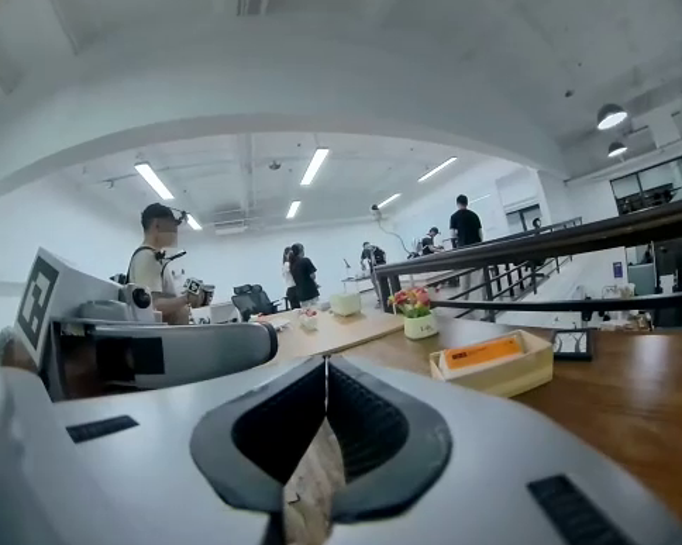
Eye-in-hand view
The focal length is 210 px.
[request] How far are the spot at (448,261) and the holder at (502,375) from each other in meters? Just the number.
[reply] 0.66
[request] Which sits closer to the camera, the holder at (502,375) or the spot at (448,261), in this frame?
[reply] holder at (502,375)
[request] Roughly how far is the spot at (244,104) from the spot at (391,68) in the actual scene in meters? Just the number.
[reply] 1.54
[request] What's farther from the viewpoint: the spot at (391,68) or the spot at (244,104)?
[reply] spot at (391,68)
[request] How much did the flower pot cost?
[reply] Can't tell from the photo
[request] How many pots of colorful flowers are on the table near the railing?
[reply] One
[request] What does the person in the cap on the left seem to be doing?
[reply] Handling a hand-held device
